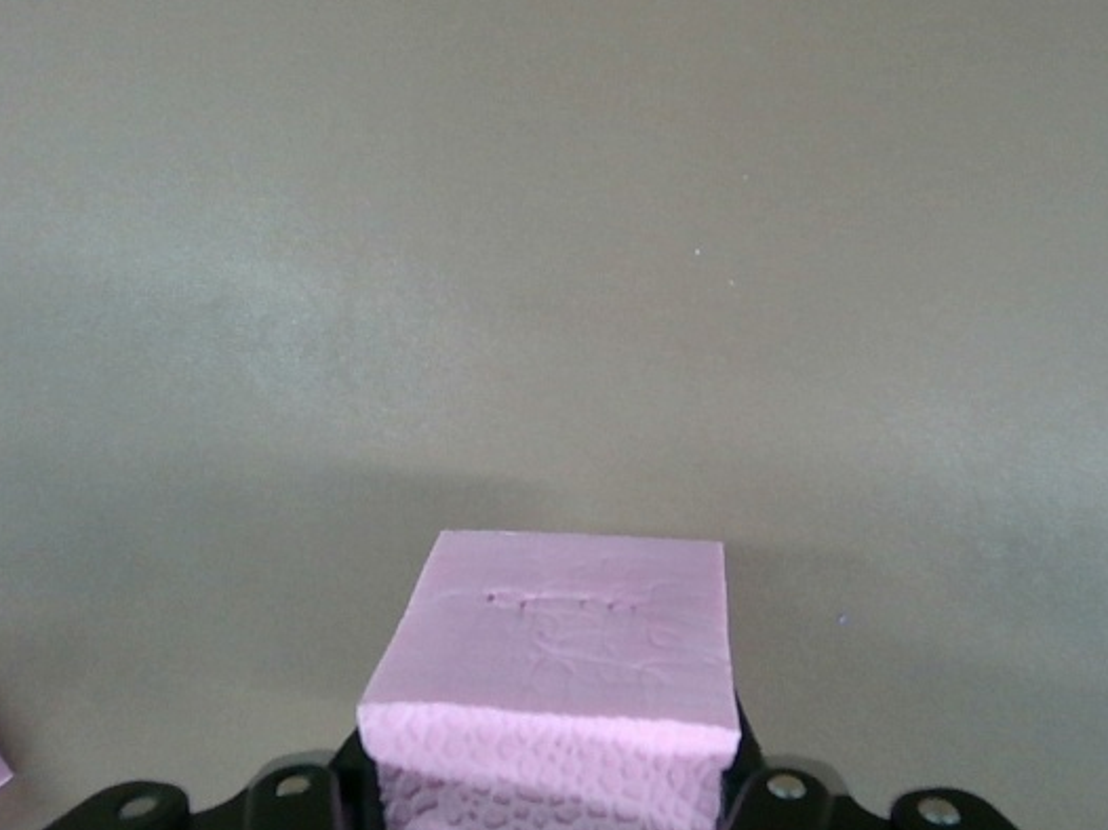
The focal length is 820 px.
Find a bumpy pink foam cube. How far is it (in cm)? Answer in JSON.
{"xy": [548, 713], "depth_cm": 11.6}
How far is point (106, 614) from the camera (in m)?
0.272
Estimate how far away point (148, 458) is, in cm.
27.0
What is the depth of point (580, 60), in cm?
26.4
